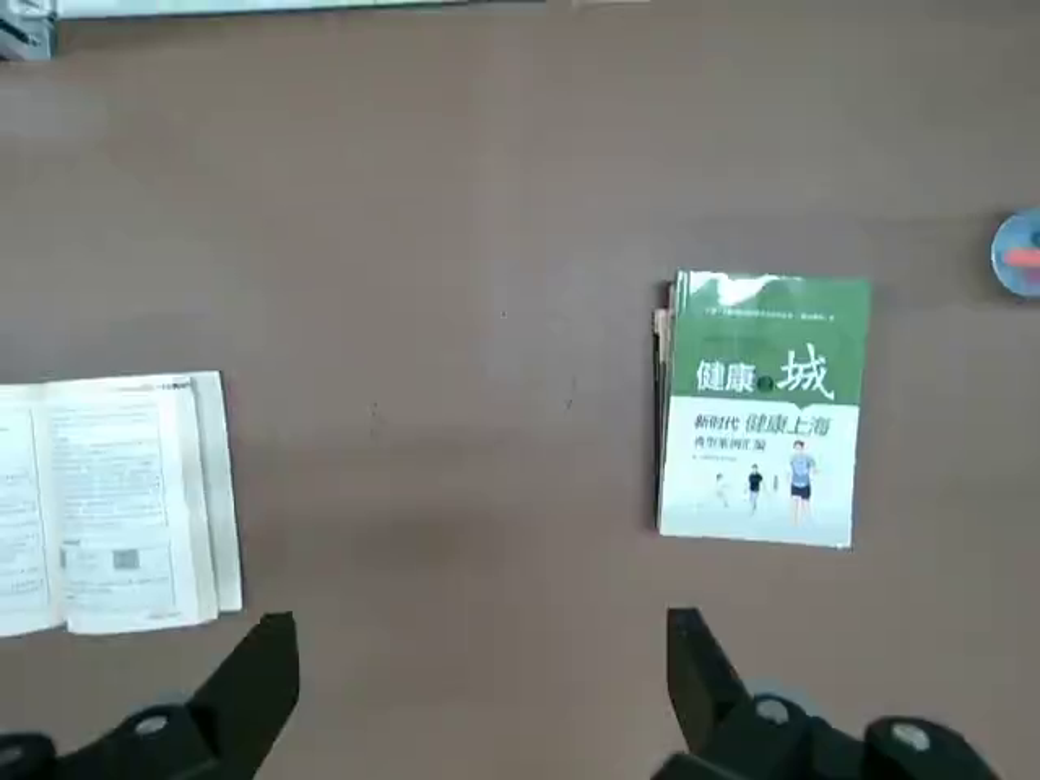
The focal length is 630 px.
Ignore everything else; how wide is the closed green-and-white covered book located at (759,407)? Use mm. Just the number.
180
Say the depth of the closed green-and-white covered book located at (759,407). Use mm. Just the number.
565
